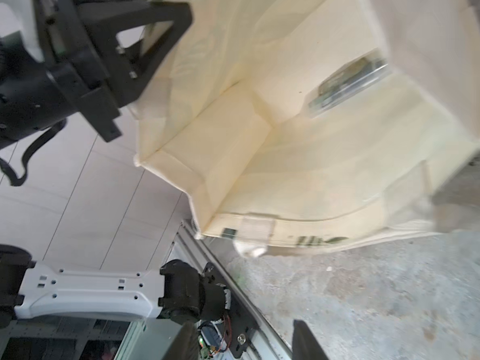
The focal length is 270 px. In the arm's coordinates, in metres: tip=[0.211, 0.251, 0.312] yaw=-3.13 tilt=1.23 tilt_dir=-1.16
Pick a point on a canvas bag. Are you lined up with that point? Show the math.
Canvas bag: pixel (215, 144)
Spot straight below the gripper: (475, 359)
Offset right in the picture: about -0.140 m
Offset up in the picture: about 0.211 m
Picture right, in the arm's axes = (cos(yaw), sin(yaw)) = (cos(-3.13), sin(-3.13)) = (-1.000, -0.012)
Picture up, in the arm's axes = (-sin(yaw), cos(yaw)) = (0.012, -1.000)
Move = offset right * picture right + offset up * picture up = -0.140 * (-1.000, -0.012) + 0.211 * (0.012, -1.000) = (0.143, -0.209) m
New position = tip + move = (0.211, 0.251) + (0.143, -0.209) = (0.354, 0.042) m
Distance to move = sqrt(0.143^2 + (-0.209)^2) = 0.253 m
Lined up (within 0.02 m)? 0.253 >= 0.02, so no
